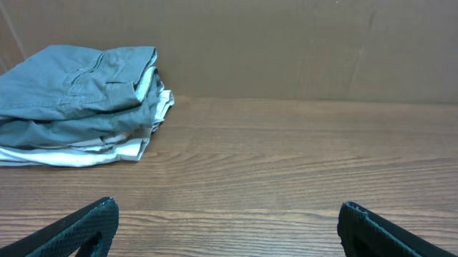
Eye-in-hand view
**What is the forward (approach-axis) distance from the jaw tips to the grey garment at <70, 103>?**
24.9 cm

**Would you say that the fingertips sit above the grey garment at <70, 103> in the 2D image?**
no

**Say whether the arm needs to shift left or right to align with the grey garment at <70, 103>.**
left

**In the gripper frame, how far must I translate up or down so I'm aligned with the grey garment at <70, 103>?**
4.2 cm down

